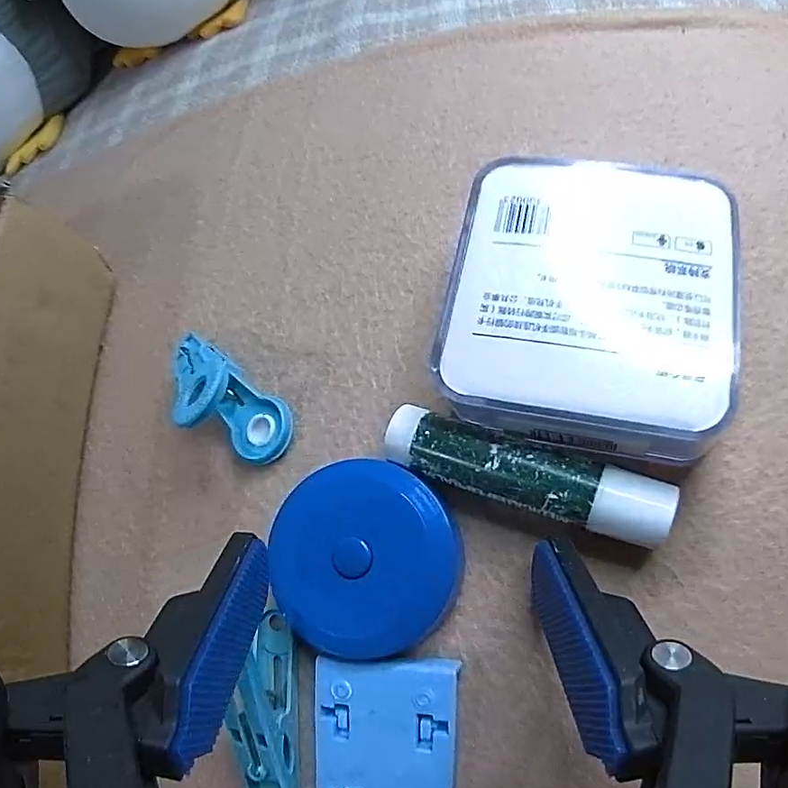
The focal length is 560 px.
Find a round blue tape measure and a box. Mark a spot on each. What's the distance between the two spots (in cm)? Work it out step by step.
Round blue tape measure: pixel (367, 554), depth ≈ 12.8 cm
Box: pixel (592, 297), depth ≈ 11.7 cm
Gap across the image ≈ 7.8 cm
Depth gap = 12.8 - 11.7 = 1.1 cm
Distance = √(gap across the image² + depth gap²) = √(7.8² + 1.1²) = 7.9 cm
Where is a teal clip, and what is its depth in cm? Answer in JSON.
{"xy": [206, 379], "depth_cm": 13.9}
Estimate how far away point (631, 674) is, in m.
0.071
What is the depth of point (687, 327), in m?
0.108
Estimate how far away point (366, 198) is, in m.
0.179
